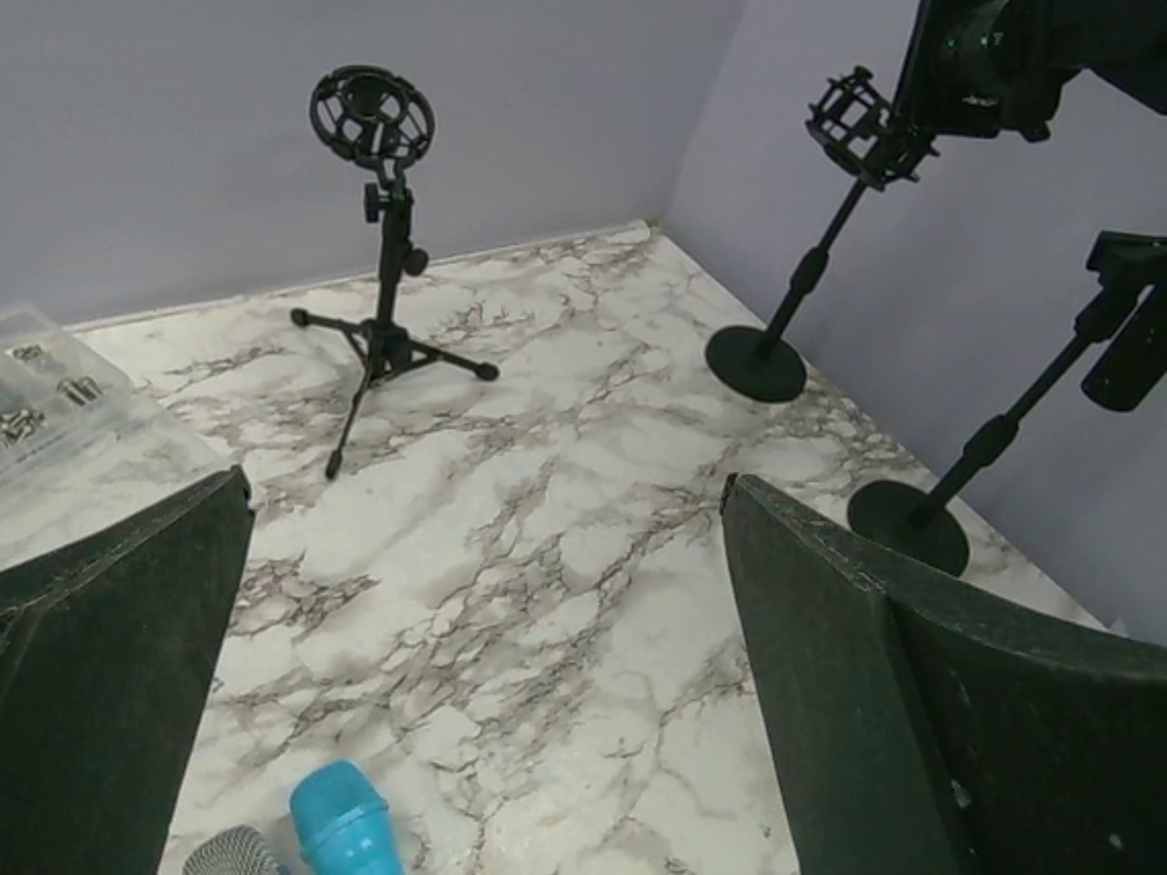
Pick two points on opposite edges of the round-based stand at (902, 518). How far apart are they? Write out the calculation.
Physical span ~ 10.7 cm
Opposite edges: (854, 497), (968, 547)
Span in pixels = sqrt((968 - 854)**2 + (547 - 497)**2) = 124 px
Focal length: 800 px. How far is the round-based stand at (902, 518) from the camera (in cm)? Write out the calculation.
Depth = focal length * physical span / span in pixels = 800 * 10.7 / 124 = 69.0 cm
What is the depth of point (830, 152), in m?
0.634
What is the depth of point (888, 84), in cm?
78.6
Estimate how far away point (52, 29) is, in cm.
53.6
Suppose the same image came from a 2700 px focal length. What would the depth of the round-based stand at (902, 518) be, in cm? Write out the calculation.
Depth = focal length * physical span / span in pixels = 2700 * 10.7 / 124 = 233.0 cm
